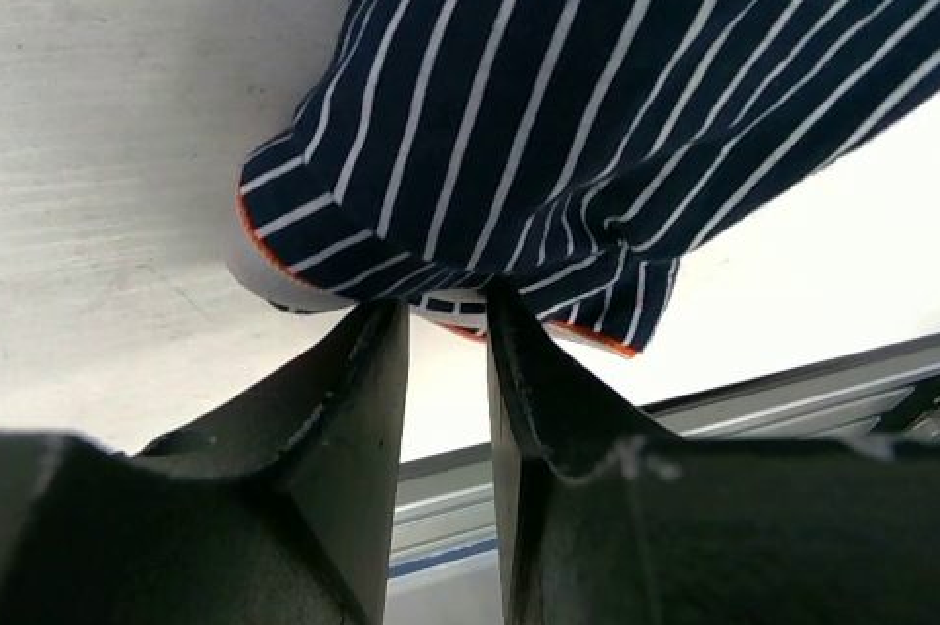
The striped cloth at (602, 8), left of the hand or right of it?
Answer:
Right for the striped cloth at (602, 8).
